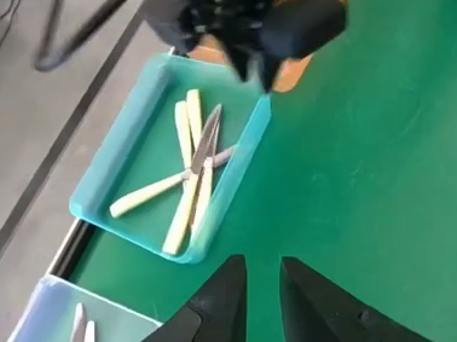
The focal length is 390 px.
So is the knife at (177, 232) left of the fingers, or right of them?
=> left
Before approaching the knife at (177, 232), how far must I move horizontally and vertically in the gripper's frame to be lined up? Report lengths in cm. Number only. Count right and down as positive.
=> (-7, 15)
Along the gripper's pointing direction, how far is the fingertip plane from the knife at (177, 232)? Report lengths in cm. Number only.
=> 36
